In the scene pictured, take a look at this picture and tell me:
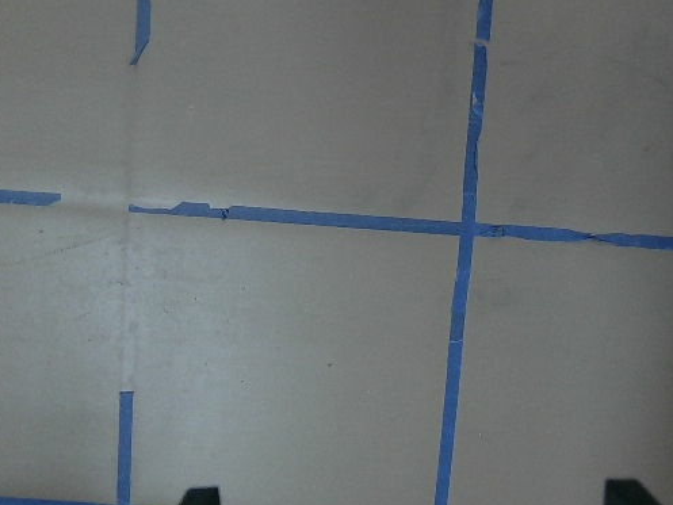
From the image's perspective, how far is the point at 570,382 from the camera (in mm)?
466

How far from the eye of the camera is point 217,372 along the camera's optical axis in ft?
1.579

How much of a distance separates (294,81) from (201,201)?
11.1cm

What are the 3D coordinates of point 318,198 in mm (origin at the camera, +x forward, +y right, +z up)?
(467, -13, 40)

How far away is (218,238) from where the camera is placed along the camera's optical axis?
47.3 centimetres

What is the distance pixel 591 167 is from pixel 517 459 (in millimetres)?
226

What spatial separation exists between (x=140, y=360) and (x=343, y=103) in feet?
0.809

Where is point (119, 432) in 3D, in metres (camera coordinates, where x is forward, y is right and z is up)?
(0.489, -0.167, -0.139)

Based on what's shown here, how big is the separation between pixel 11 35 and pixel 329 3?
0.232 metres

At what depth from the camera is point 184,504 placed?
0.136 m

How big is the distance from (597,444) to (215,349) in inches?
11.79

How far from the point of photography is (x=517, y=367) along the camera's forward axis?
1.534 ft

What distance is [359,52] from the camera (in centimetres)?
45.7

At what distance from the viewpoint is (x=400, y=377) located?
0.473 meters

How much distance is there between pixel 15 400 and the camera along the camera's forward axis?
0.492 meters

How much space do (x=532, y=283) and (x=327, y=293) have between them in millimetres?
153

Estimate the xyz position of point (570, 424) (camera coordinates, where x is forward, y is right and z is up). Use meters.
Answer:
(0.468, 0.178, -0.131)

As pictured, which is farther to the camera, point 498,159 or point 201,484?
point 201,484

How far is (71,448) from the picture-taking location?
0.493m

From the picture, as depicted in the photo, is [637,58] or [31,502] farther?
[31,502]
